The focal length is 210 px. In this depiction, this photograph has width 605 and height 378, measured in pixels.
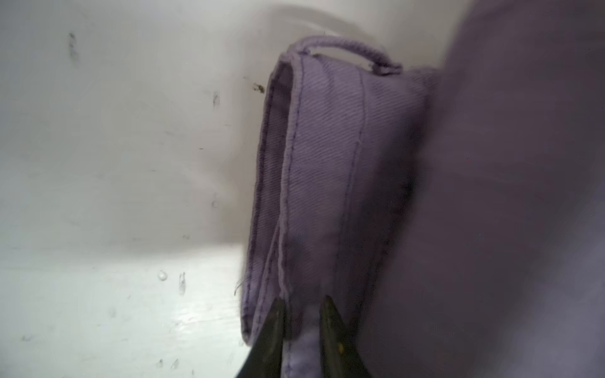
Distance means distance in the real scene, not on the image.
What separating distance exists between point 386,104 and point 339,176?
3.6cm

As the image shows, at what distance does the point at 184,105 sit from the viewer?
0.355 feet

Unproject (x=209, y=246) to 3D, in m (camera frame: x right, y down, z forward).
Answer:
(-0.051, 0.032, 0.119)

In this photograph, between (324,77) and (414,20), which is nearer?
(324,77)

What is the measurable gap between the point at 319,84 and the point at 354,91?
0.64 inches

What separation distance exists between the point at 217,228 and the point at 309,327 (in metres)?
0.068

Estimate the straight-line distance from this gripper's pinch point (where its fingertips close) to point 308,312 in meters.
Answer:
0.008

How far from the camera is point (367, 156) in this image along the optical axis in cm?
9.5

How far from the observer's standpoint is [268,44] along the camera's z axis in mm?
115

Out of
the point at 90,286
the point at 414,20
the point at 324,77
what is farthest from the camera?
the point at 414,20

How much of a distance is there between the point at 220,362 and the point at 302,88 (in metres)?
0.151

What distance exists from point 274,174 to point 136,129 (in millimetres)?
70

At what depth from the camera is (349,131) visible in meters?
0.091

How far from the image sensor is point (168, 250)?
0.114m

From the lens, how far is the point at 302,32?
11.9 cm

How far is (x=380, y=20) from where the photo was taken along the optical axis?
0.422 ft

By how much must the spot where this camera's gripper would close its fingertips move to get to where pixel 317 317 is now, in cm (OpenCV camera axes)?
(0.8, 0.9, 0.7)

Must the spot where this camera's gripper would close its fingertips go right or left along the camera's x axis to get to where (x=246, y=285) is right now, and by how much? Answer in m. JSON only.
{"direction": "left", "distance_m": 0.031}

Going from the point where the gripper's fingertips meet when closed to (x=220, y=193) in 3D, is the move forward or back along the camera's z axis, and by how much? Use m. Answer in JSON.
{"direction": "forward", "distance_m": 0.022}

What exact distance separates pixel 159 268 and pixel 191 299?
0.024 metres

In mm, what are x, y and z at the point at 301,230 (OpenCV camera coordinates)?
(0, 19, 94)

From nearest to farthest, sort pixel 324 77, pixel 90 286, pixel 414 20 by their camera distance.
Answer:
1. pixel 324 77
2. pixel 90 286
3. pixel 414 20

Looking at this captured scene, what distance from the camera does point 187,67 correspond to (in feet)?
0.350

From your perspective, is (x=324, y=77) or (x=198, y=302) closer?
(x=324, y=77)

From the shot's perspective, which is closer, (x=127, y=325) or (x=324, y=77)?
(x=324, y=77)

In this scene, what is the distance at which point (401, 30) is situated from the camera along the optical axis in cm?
13.3

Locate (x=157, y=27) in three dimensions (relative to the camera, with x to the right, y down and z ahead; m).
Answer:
(-0.069, -0.071, 0.102)
